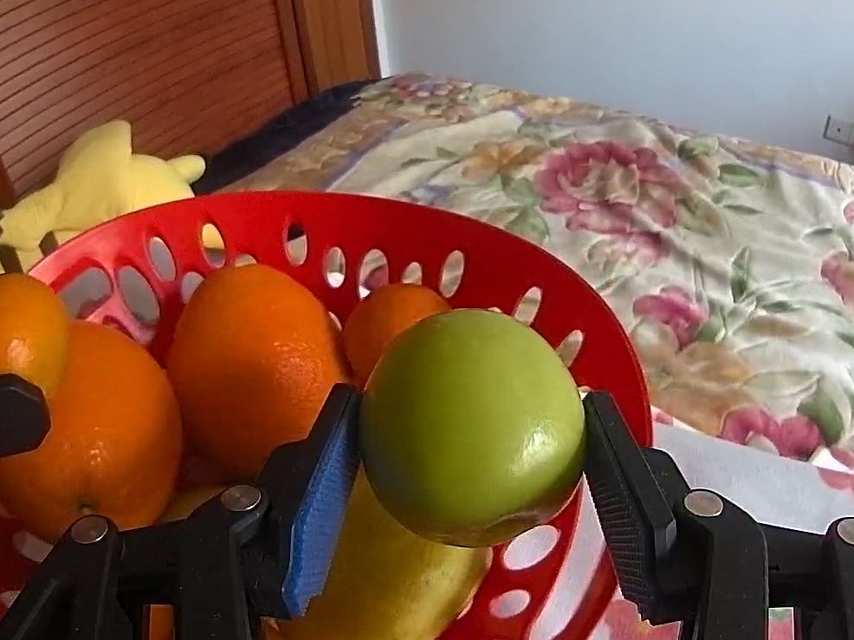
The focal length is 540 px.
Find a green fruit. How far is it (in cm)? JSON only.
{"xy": [472, 417], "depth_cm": 9.3}
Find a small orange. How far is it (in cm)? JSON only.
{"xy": [390, 307], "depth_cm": 19.1}
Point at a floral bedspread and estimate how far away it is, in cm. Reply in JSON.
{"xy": [794, 300], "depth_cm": 64.9}
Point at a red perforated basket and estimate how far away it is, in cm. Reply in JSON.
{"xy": [553, 570], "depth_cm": 11.8}
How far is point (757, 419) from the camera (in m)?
0.510
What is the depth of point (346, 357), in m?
0.195
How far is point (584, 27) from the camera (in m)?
1.712
